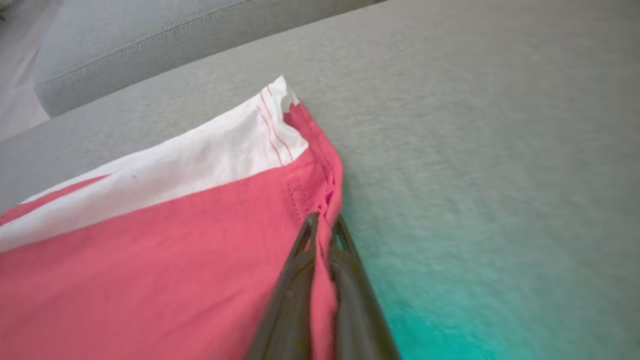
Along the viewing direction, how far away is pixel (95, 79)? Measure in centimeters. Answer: 35 centimeters.
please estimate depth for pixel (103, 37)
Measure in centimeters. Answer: 33 centimeters.
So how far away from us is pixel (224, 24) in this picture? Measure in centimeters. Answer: 32 centimeters.
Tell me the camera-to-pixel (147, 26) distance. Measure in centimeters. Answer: 32 centimeters.
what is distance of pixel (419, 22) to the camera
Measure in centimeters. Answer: 17 centimeters.
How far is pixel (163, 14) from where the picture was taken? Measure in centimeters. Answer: 32 centimeters.
